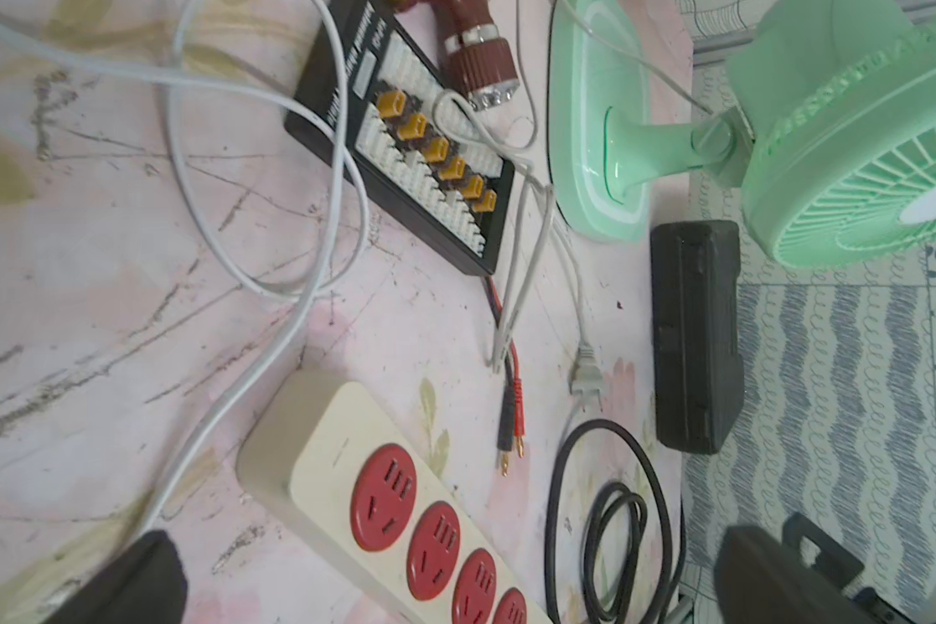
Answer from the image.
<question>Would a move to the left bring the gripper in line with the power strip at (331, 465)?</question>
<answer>yes</answer>
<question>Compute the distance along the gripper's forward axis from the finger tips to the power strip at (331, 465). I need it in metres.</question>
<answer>It's 0.084 metres.</answer>
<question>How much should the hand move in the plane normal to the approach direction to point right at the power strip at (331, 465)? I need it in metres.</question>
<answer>Move the gripper 0.043 metres to the left and 0.070 metres down.</answer>
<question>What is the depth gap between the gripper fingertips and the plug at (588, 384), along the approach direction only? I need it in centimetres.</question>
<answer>About 28.0 centimetres, forward only.</answer>
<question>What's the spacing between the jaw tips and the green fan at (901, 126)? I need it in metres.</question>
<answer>It measures 0.317 metres.</answer>
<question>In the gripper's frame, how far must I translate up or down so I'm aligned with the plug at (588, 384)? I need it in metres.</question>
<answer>The TCP, moving up or down in the end effector's frame to center on the plug at (588, 384), needs to go 0.202 metres down.</answer>
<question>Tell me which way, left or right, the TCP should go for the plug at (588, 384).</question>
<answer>Right for the plug at (588, 384).</answer>
